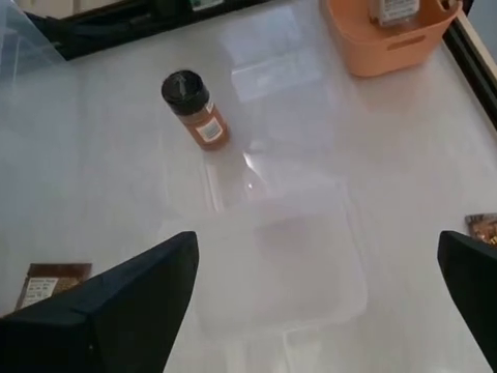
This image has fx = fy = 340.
Query: Would you mind estimating how wide the black-lidded spice jar is (mm)?
Result: Around 40 mm.
